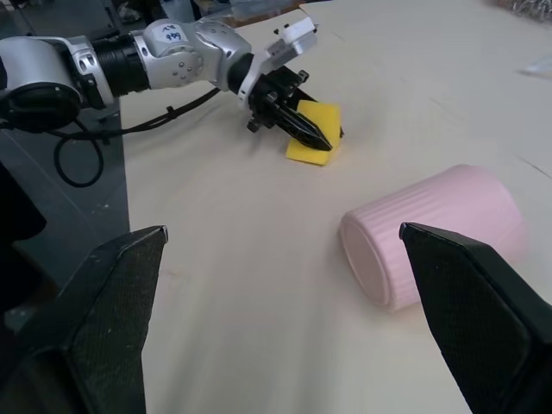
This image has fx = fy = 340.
The camera sees pixel (461, 337) at a depth of 7.3 cm.
The straight-line distance between pixel (505, 348) and pixel (219, 266) is 25.8 cm.
The distance between the camera and pixel (438, 271) comes out to 8.4 cm.
Pixel (526, 395) lies at a distance from pixel (237, 147) of about 38.5 cm.
Given pixel (237, 147) and pixel (505, 348), the farther one from the lens is pixel (237, 147).
